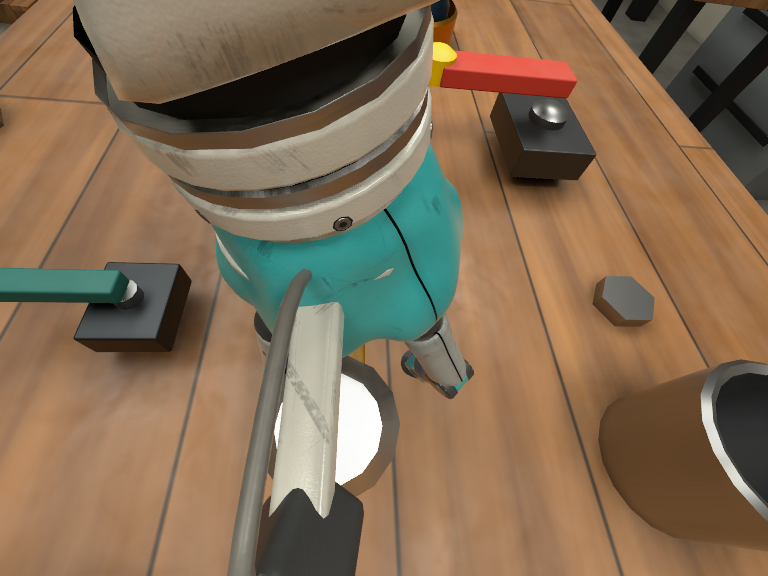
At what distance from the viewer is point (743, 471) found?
0.761ft

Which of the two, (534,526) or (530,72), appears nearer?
(534,526)

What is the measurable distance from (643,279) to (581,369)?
0.441 ft

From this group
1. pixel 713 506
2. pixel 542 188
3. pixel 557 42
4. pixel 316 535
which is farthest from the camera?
pixel 557 42

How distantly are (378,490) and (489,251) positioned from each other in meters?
0.23

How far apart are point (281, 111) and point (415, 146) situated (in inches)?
1.03

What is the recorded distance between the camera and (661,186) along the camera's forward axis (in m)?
0.42

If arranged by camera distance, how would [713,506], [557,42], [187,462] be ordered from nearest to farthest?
1. [713,506]
2. [187,462]
3. [557,42]

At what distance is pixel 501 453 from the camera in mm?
240

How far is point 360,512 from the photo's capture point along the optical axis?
0.07 meters

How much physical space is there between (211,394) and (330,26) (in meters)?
0.26

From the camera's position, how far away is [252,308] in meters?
0.28

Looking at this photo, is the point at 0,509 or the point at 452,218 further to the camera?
the point at 0,509

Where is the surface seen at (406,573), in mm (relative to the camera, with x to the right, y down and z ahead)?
(13, 169, 200)

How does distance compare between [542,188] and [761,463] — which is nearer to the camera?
[761,463]

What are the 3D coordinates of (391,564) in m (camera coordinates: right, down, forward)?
(0.004, 0.165, 0.202)

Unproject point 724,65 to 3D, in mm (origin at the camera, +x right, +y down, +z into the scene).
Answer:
(1902, -1243, 1891)

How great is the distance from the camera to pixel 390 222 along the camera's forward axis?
3.02 inches

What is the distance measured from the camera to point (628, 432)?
226mm

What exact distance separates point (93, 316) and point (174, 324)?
0.05 m

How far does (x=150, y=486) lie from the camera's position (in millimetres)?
208

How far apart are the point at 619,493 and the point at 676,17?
1679 millimetres

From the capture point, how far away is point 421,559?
0.671 feet
